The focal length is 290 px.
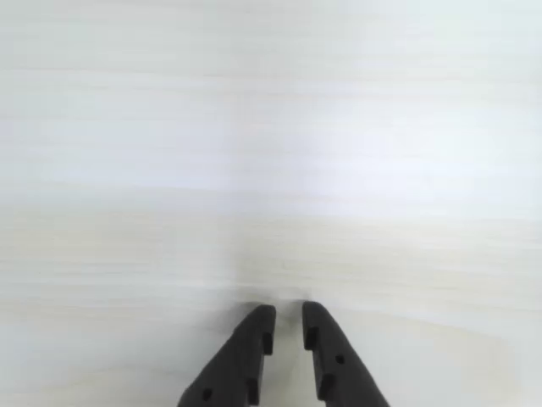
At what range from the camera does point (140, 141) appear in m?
0.130

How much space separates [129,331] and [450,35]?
192mm

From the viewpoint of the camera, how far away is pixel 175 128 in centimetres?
13.0

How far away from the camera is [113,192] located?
0.132 m

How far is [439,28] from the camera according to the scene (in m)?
0.126

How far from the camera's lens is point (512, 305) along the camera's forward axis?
12.7cm

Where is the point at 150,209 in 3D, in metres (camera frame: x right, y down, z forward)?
(-0.043, -0.006, 0.131)

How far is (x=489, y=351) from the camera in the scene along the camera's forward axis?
12.9cm

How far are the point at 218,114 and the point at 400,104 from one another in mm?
79

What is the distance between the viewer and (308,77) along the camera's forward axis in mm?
127

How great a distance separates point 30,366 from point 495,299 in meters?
0.212

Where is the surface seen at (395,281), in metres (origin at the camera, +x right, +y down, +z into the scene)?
(0.065, 0.026, 0.129)

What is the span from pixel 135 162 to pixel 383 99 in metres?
0.112

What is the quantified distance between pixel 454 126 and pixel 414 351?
0.324 feet

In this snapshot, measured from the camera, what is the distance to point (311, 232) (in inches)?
5.10

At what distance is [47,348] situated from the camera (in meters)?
0.136

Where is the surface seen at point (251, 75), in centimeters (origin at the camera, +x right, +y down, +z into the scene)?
(0.2, -6.4, 12.8)

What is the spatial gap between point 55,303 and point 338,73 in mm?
162
